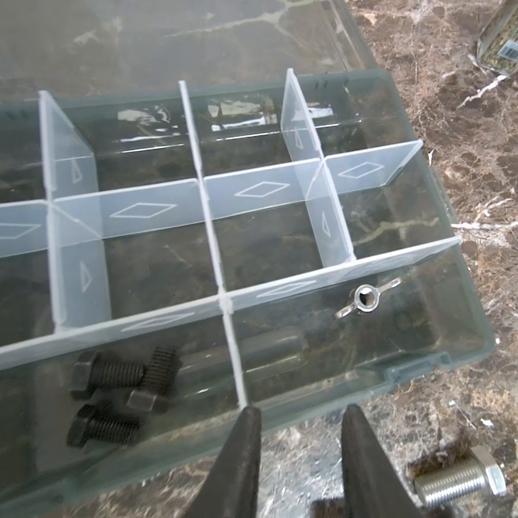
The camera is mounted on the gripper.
1. From the viewpoint of someone standing in front of the camera but facing toward the lens, on which side, left or right, does the silver screw at [475, 475] sit relative to the black screw at [115, 428]?
Options: right | left
left
2. Which of the black screw at [115, 428] or the silver screw at [475, 475] would a right-to-left scan of the image pass over second?
Options: the black screw | the silver screw
the black screw
